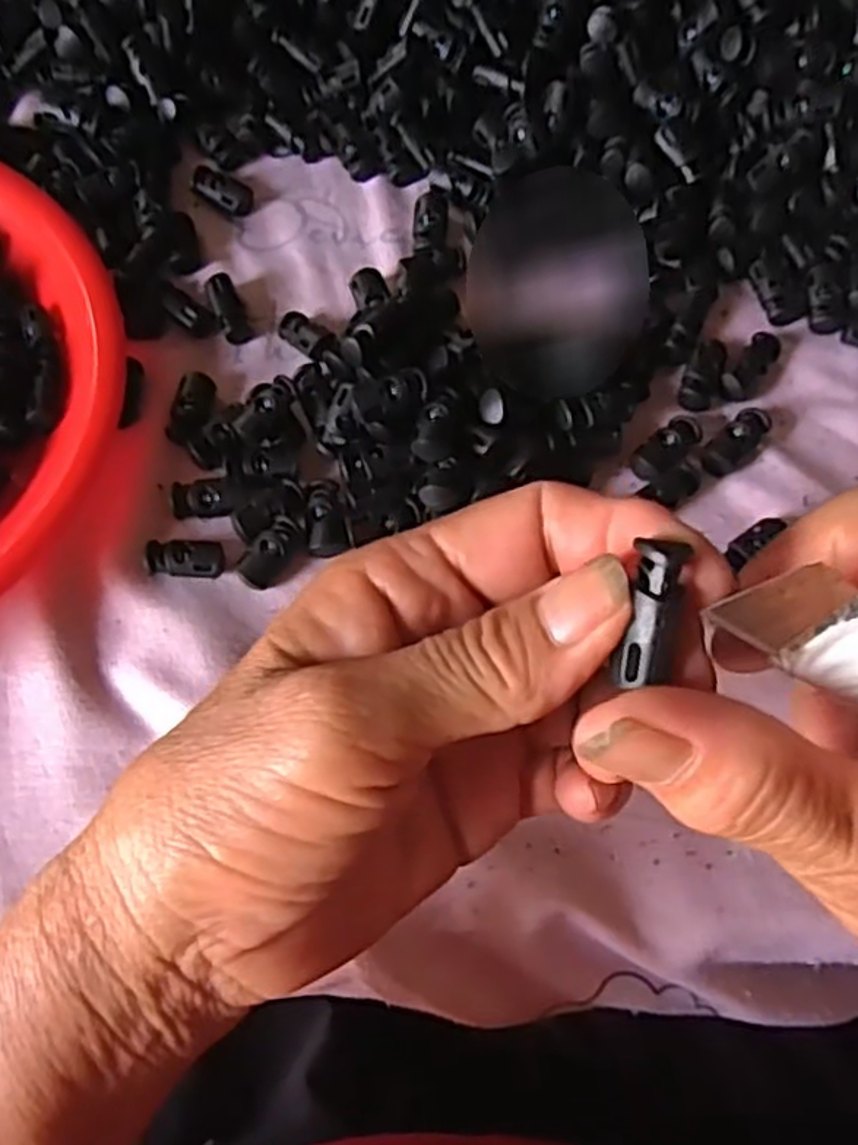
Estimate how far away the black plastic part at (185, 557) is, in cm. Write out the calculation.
Edge pixels: (144, 558), (226, 560)
Physical size ≈ 2.9 cm
Apparent size = √((226 - 144)² + (560 - 558)²) = 82 px
Focal length ≈ 880 px
Depth = focal length · physical size / apparent size = 880 · 2.9 / 82 = 31.1 cm
